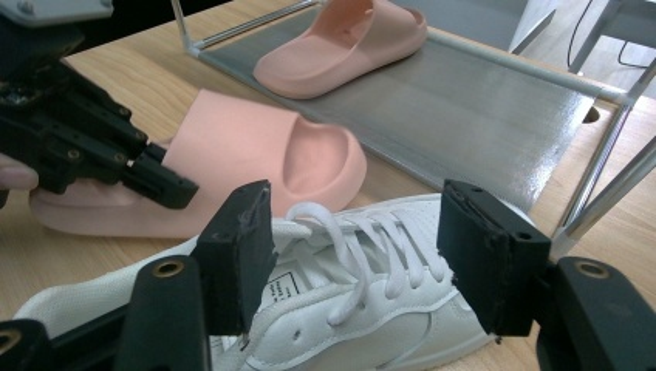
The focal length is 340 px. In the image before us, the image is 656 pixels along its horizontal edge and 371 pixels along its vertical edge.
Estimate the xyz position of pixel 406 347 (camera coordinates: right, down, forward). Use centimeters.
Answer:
(3.7, 7.7, 15.8)

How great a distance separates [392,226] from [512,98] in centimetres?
30.1

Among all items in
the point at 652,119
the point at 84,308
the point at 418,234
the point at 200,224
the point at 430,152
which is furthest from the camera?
the point at 652,119

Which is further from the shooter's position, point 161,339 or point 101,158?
point 101,158

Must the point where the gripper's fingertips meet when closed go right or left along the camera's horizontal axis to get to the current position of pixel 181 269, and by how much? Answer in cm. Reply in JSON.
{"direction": "left", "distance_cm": 3.7}

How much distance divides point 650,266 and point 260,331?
29.1 cm

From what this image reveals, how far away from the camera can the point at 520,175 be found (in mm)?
303

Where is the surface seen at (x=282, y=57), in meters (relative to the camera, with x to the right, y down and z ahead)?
(-0.051, -0.144, 0.380)

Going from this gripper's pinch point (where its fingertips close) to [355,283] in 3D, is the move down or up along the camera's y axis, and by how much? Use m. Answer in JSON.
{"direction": "down", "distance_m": 0.035}

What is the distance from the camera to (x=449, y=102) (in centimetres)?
37.8

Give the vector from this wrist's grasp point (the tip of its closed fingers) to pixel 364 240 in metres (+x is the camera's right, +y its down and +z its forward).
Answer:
(0.010, 0.021, 0.057)

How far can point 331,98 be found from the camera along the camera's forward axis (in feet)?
1.26

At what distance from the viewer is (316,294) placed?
0.13 meters

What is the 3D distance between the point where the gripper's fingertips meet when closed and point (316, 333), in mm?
51

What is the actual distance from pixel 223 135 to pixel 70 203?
11.9 centimetres

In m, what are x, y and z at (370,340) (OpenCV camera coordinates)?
(0.018, 0.066, 0.141)

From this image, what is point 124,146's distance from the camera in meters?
0.22

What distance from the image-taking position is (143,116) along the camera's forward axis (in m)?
0.37

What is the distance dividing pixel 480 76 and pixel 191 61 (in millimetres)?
374

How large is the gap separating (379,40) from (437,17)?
5.039ft

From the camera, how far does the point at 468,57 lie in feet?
1.47

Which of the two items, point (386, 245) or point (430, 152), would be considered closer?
point (386, 245)

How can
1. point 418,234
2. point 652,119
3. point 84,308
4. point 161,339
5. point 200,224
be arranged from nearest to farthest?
point 161,339, point 84,308, point 418,234, point 200,224, point 652,119

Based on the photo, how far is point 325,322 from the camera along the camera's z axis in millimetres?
126

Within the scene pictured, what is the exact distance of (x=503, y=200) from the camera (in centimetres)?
28.4

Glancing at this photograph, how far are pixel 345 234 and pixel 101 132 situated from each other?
170mm

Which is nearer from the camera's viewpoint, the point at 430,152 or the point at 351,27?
the point at 430,152
